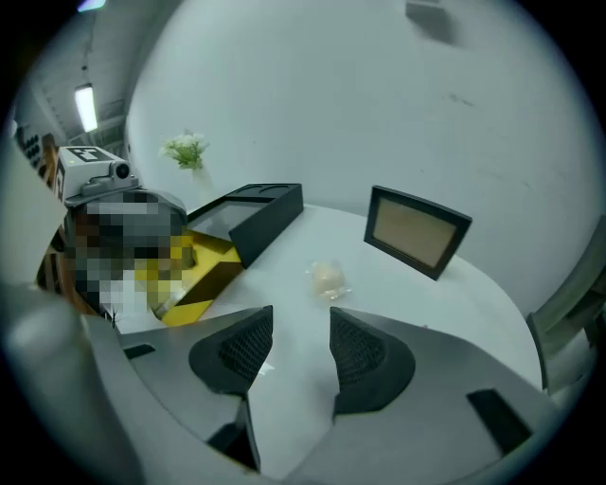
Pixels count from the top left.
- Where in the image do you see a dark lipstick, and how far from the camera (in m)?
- No dark lipstick visible
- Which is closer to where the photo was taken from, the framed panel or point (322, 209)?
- The framed panel
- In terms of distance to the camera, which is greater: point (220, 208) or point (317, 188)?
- Point (317, 188)
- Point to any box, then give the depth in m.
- (201, 255), 0.277 metres
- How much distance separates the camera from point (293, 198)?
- Around 0.345 metres
